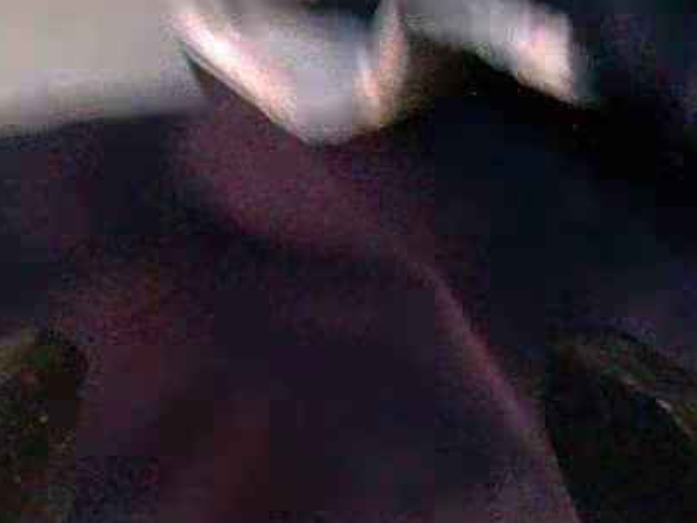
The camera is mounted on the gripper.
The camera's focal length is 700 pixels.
The depth of pixel (313, 516) is 13.5 cm.
The depth of pixel (668, 446) is 7.5 cm.
The depth of pixel (568, 18) is 18.3 cm.
The depth of pixel (521, 59) is 18.1 cm.
The depth of pixel (608, 506) is 8.5 cm.
